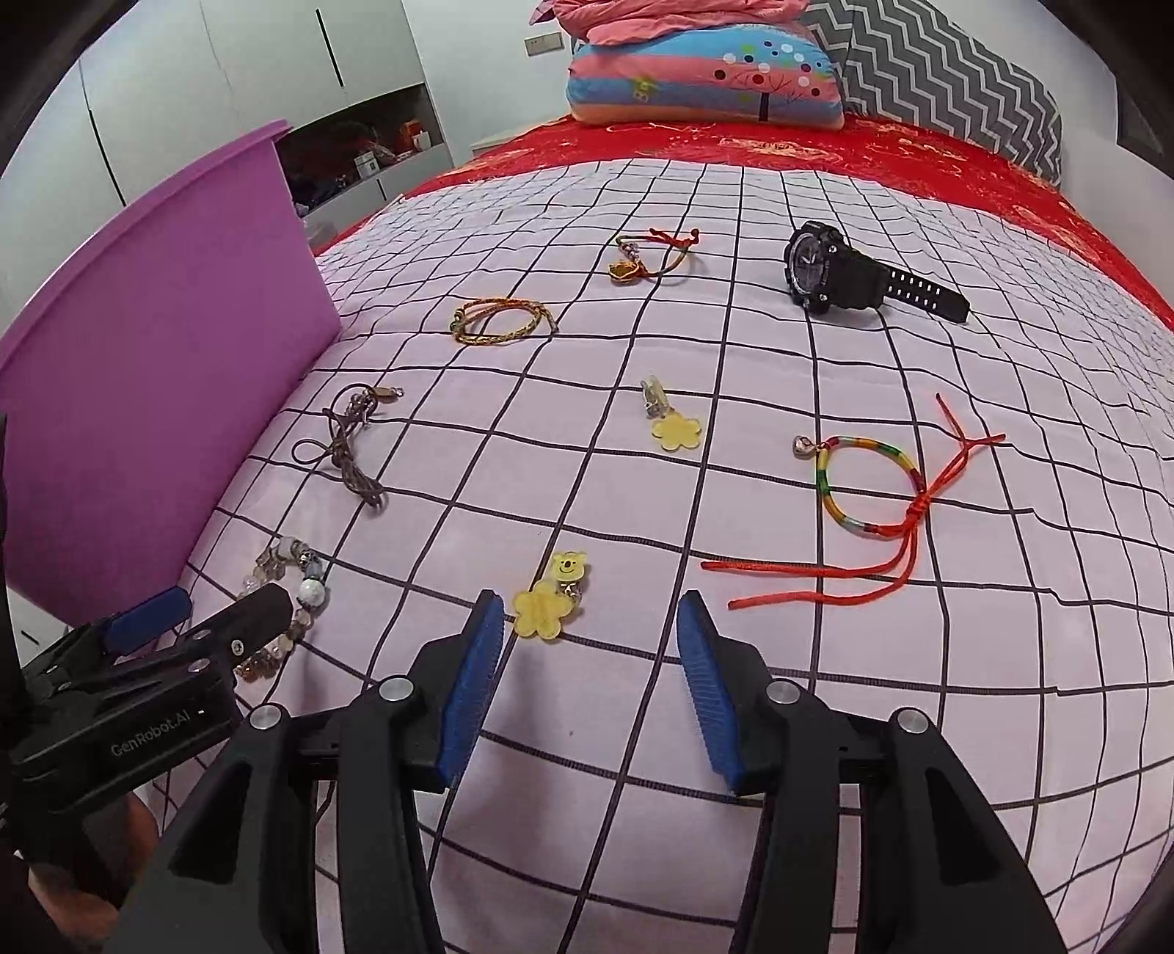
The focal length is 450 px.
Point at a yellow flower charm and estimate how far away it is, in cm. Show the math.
Location: (679, 432)
Edges: (653, 423), (699, 442)
Size in the image = √((699 − 653)² + (442 − 423)²) = 50 px
Real size ≈ 2.1 cm
Depth = focal length × real size ÷ size in the image = 450 × 2.1 ÷ 50 = 18.9 cm
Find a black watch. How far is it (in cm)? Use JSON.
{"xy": [829, 273], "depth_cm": 19.7}
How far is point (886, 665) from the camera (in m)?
0.111
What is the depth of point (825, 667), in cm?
11.6
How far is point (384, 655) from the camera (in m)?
0.144
